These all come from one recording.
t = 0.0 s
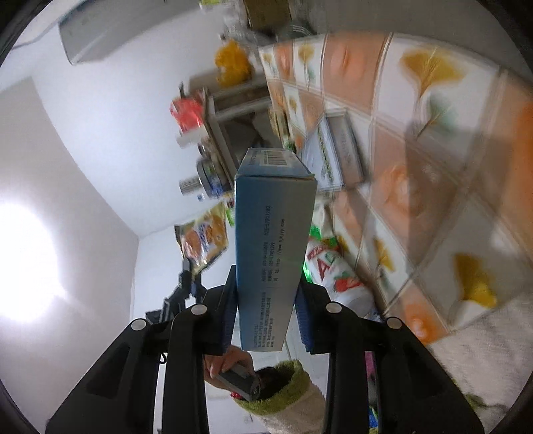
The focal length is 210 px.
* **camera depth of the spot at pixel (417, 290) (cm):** 12.8
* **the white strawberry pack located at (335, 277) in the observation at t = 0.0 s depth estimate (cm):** 27.9
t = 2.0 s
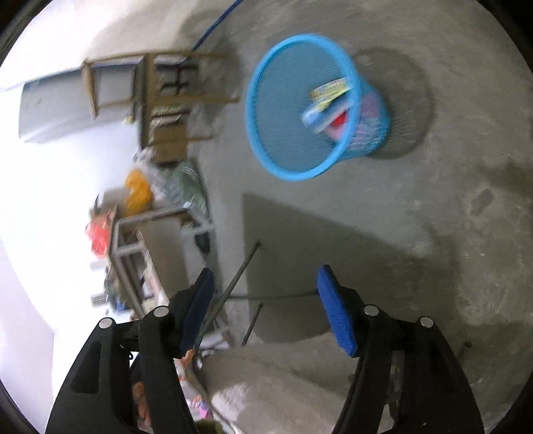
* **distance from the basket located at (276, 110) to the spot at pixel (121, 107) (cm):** 164.6
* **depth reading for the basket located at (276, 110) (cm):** 39.1
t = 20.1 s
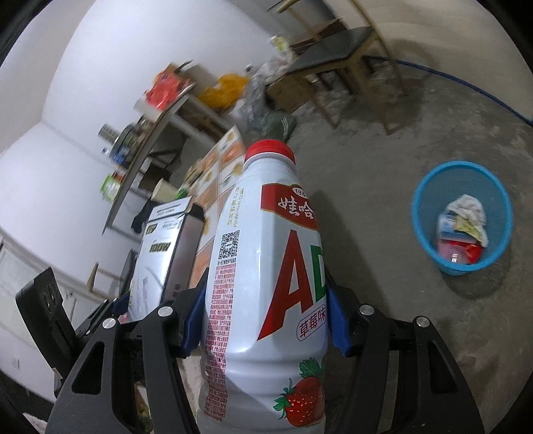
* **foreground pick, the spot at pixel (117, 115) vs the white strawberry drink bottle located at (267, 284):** white strawberry drink bottle located at (267, 284)
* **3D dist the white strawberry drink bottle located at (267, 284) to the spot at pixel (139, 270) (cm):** 17.7
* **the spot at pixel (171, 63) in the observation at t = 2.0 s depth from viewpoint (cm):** 112.7
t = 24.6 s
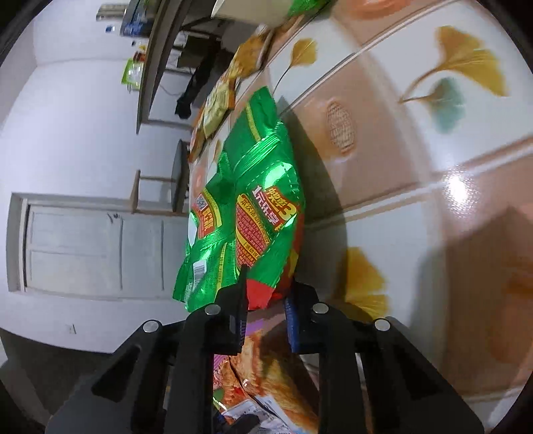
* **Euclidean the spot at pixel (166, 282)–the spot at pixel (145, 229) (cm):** 51.0
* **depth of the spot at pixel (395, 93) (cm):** 7.3
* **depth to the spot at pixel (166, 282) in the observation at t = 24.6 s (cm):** 163.1
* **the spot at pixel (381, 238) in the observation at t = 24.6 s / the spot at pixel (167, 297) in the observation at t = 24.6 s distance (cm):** 191.4
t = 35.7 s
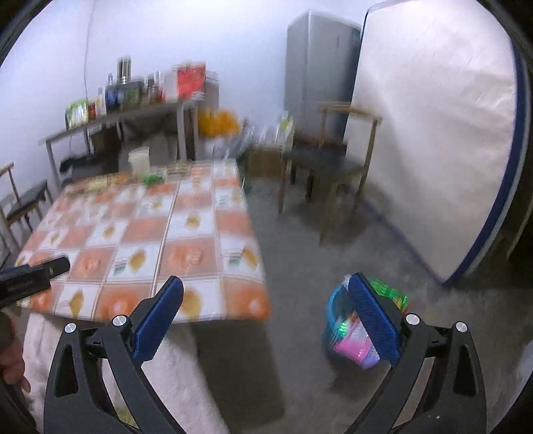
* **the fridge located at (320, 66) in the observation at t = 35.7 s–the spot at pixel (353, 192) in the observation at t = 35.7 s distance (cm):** 118.6
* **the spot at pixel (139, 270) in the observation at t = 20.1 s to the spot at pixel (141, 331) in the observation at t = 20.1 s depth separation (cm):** 12.4
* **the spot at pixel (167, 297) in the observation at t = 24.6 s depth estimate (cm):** 161.6
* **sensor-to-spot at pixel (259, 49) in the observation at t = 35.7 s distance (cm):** 168.9
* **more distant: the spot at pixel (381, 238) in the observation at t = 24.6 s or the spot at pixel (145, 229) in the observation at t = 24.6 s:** spot at pixel (145, 229) in the observation at t = 24.6 s
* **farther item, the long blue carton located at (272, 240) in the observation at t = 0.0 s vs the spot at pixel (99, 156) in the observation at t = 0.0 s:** spot at pixel (99, 156) in the observation at t = 0.0 s
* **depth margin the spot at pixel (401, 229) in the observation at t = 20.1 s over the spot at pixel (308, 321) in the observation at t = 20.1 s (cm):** 46.5
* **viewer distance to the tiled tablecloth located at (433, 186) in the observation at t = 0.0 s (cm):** 9.0
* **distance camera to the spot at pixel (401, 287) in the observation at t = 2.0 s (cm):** 38.7
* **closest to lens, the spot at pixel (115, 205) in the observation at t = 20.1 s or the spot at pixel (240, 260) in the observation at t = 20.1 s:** spot at pixel (240, 260) in the observation at t = 20.1 s
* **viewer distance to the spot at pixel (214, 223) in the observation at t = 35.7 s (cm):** 39.8
